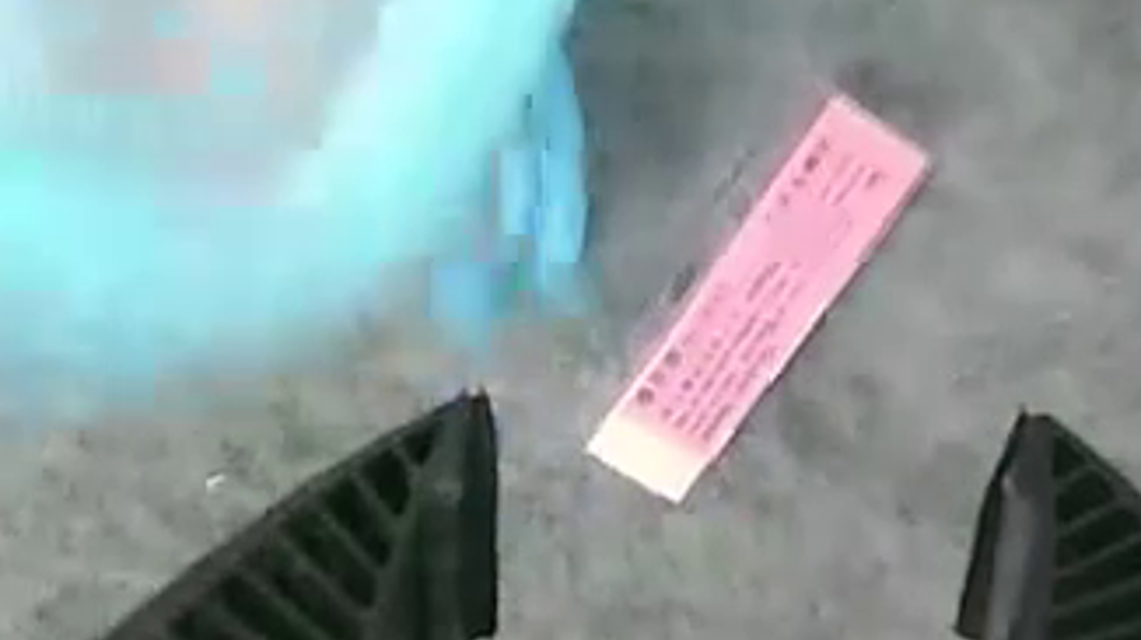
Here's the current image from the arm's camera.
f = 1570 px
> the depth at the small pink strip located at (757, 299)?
approximately 21.0 centimeters
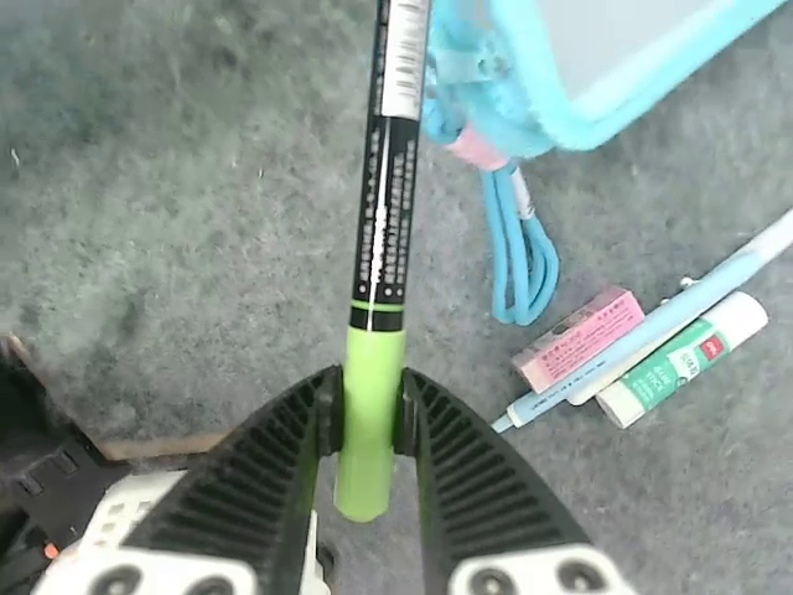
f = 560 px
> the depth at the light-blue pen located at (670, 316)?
approximately 25.2 centimeters
